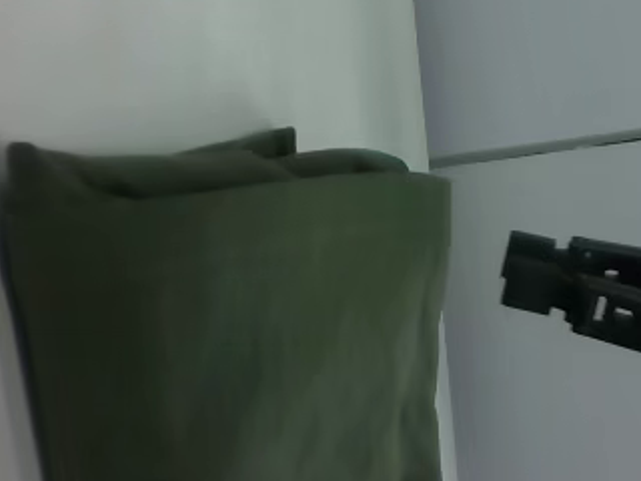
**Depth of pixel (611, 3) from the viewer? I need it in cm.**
85.8

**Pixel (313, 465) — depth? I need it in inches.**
13.5

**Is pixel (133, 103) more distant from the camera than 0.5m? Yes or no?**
No

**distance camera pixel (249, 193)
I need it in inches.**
12.3

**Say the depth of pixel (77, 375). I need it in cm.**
28.0

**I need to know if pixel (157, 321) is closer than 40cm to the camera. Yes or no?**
Yes

